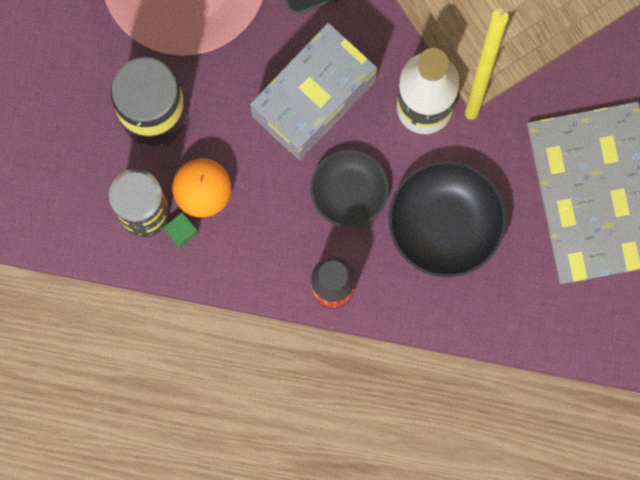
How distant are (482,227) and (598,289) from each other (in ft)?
0.457

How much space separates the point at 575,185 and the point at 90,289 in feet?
3.395

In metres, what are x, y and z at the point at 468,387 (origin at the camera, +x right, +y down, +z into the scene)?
(0.205, 0.204, 3.537)

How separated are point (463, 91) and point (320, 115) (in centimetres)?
16.8

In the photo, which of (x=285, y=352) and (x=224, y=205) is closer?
(x=224, y=205)

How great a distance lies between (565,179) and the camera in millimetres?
2718

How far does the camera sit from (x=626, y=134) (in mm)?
2724

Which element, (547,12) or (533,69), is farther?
(533,69)

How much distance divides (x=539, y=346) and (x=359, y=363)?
857 millimetres

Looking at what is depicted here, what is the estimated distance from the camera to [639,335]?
8.880ft

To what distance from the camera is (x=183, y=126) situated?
8.946 ft

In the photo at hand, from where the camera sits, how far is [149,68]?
2599 millimetres

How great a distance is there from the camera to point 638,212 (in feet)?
8.900

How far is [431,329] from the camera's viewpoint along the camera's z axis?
270.9 centimetres

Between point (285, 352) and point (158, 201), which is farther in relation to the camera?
point (285, 352)

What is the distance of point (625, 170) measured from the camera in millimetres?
2719

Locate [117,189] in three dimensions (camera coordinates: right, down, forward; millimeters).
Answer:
(-205, -51, 2594)
